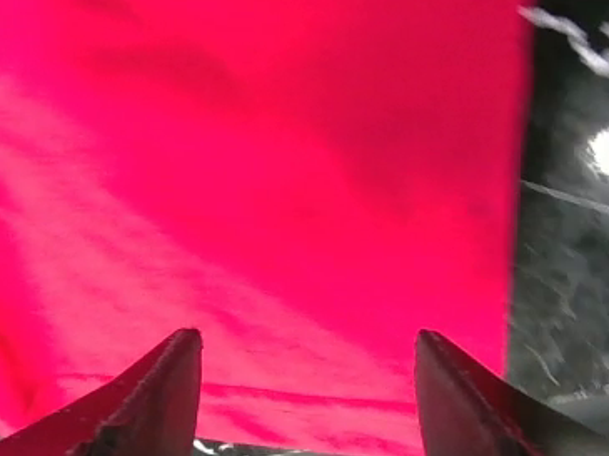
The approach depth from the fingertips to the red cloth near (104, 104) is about 4.6 cm.
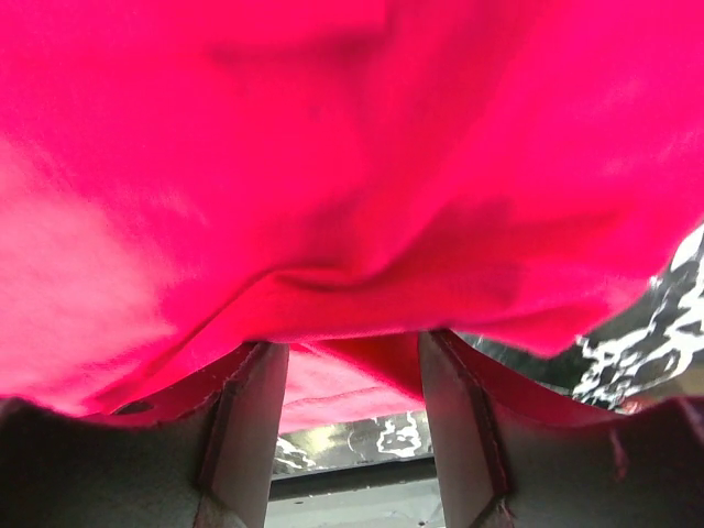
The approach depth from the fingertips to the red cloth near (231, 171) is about 0.6 cm.
